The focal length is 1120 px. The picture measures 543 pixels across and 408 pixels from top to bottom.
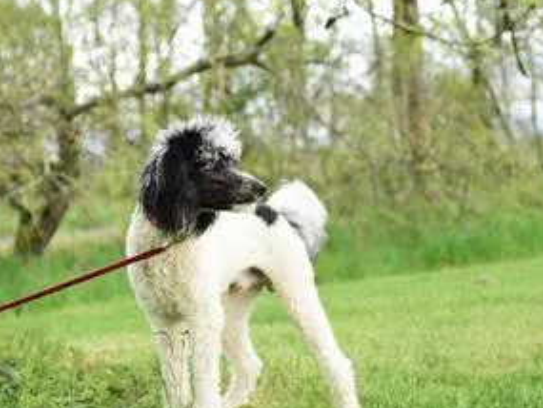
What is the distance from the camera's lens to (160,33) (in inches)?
485

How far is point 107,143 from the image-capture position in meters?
12.2

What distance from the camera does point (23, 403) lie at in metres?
4.86

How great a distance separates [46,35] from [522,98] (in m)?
6.16

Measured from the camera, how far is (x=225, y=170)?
4628 mm

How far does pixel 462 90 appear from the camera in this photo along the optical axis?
13.9 meters

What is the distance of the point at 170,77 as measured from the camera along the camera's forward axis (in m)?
12.3

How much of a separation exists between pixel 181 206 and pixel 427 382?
2.40m

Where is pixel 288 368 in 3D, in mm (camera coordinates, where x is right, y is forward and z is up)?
(105, 7002, -1026)

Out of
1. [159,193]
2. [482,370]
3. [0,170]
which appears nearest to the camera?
[159,193]

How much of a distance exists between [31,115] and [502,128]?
566cm

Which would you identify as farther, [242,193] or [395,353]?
[395,353]

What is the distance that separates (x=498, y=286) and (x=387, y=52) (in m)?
3.36

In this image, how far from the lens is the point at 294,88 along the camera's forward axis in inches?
478

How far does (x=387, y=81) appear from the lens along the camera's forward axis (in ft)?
41.5

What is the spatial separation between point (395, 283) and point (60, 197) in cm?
379

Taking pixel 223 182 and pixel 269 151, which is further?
pixel 269 151

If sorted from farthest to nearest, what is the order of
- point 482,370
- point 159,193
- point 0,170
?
1. point 0,170
2. point 482,370
3. point 159,193

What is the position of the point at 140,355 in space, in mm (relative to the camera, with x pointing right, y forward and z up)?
(-931, 7892, -1073)

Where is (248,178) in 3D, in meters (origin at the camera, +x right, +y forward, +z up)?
(-0.10, 4.63, 0.11)

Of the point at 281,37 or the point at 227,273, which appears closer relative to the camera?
the point at 227,273

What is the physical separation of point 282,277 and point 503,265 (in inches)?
290

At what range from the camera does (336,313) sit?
9.90m
